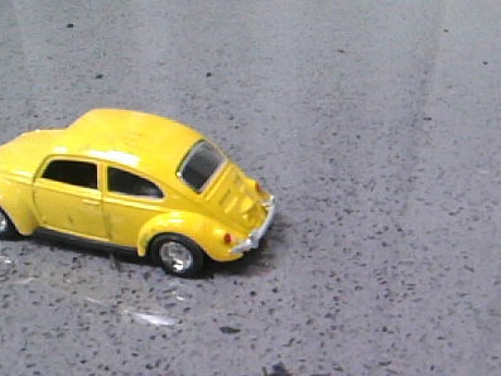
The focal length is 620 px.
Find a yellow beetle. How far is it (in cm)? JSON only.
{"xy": [134, 181], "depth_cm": 20.1}
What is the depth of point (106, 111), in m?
0.224
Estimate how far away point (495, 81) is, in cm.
36.6
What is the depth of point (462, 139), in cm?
30.3
